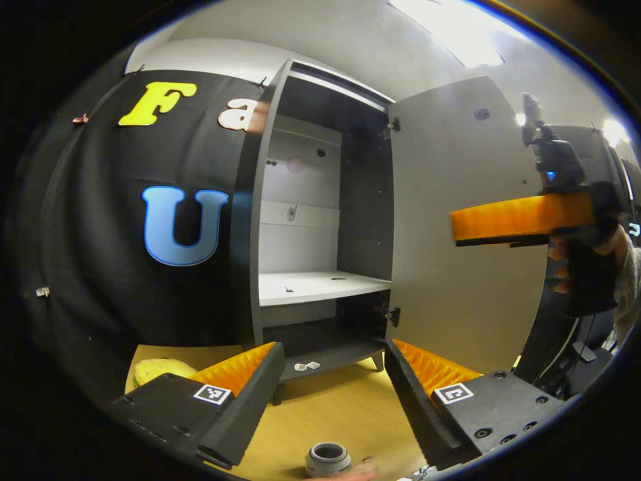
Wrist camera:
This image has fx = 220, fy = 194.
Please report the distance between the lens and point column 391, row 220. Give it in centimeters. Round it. 54 centimeters
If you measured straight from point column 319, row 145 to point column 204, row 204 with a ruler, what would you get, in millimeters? 491 millimeters
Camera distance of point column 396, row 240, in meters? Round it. 0.52 meters
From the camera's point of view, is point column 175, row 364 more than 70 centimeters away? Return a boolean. false
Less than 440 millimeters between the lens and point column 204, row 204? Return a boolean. false
